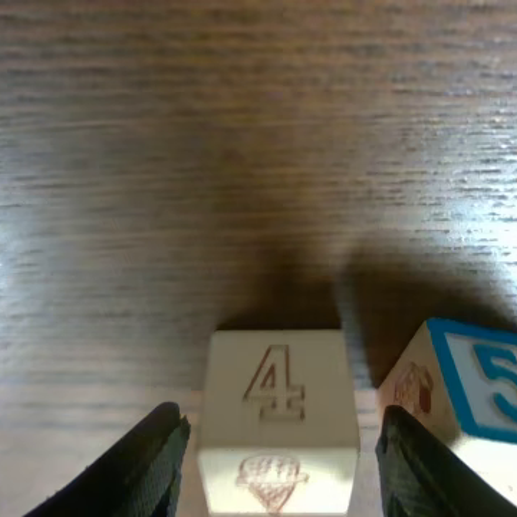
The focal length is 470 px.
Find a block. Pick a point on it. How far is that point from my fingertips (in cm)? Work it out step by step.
Where the fingertips would meet: pixel (277, 428), depth ≈ 9.5 cm
Block: pixel (277, 453), depth ≈ 8.3 cm
Ahead = object depth - fingertip depth = 8.3 - 9.5 = -1.2 cm
Right of the fingertips ≈ 0.0 cm
Down from the fingertips ≈ 0.0 cm
Distance = √(ahead² + right² + down²) = √((-1.2)² + 0.0² + 0.0²) = 1.2 cm
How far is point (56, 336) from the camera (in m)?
0.110
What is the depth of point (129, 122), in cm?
7.7
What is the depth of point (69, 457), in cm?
14.5
